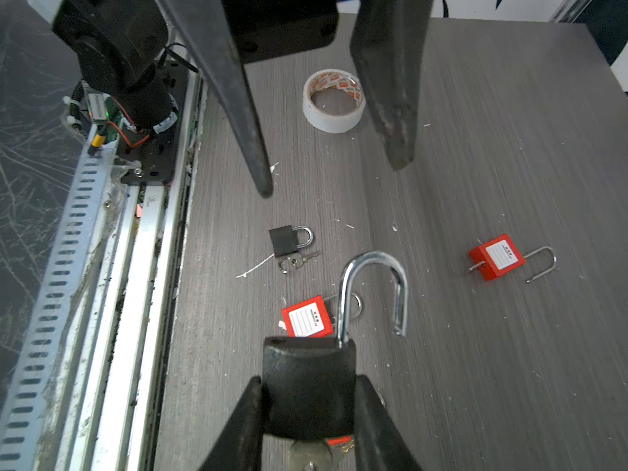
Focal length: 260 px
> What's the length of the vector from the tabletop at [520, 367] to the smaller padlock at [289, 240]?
around 289 millimetres
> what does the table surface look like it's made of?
Wood or wood-look laminate
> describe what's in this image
A gripper holds a black padlock with its shackle open above a grey-brown table, where red padlocks, a small black padlock, keys and a roll of tape are lying, with another gripper's dark fingers at the top and a metal rail on the left.
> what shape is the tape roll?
Round ring with a hollow center
